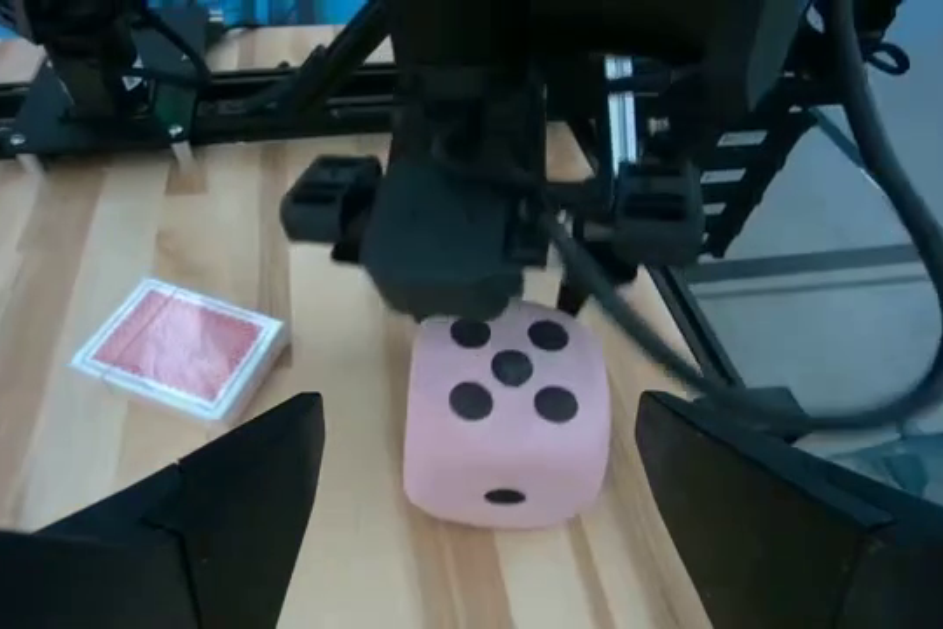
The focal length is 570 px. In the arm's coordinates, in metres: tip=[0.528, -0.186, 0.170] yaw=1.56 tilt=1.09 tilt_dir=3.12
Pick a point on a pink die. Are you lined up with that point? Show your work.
Pink die: pixel (509, 416)
Spot straight below the gripper: below the image
Gap right in the image ≈ 0.017 m
Gap up in the image ≈ 0.057 m
Image right, in the arm's axes = (cos(yaw), sin(yaw)) = (cos(1.56), sin(1.56)) = (0.011, 1.000)
Image up, in the arm's axes = (-sin(yaw), cos(yaw)) = (-1.000, 0.011)
Move = gap right × image right + gap up × image up = 0.017 × (0.011, 1.000) + 0.057 × (-1.000, 0.011) = (-0.057, 0.018) m
Goal = tip + move = (0.528, -0.186) + (-0.057, 0.018) = (0.471, -0.168) m
Distance to move = √((-0.057)² + 0.018²) = 0.060 m
Lined up (within 0.02 m)? 0.060 ≥ 0.02, so no
